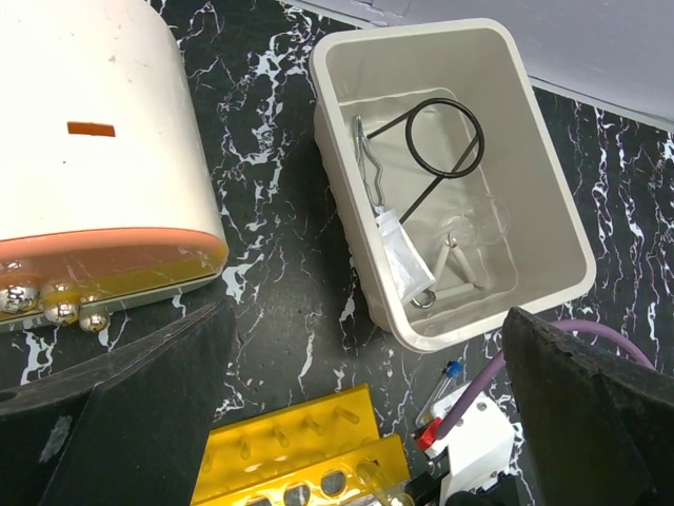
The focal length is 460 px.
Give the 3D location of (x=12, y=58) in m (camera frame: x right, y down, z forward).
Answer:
(-0.164, -0.098, 0.242)

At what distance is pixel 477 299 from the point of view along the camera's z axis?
0.535 m

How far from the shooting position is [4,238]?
221 millimetres

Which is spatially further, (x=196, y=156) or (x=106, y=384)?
(x=196, y=156)

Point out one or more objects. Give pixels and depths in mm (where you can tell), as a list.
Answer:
- pale triangle (457, 274): 537 mm
- small clear bag (404, 258)
- beige tub (555, 211): 436 mm
- black wire ring (444, 137)

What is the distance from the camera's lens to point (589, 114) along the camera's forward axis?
2.087ft

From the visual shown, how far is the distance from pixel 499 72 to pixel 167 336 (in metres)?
0.455

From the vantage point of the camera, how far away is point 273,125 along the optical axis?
53.0 cm

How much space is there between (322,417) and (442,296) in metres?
0.192

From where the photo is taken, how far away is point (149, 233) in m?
0.256

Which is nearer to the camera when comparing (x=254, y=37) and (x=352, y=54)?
(x=352, y=54)

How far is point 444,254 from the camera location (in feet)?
1.743

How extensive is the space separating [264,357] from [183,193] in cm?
24.2

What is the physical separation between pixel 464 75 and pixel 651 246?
1.248 feet

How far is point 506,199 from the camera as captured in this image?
500mm

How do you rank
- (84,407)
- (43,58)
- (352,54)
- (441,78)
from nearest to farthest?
(84,407) < (43,58) < (352,54) < (441,78)

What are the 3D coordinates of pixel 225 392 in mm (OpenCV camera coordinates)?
(-111, 140, 465)

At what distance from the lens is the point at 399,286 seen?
1.651ft
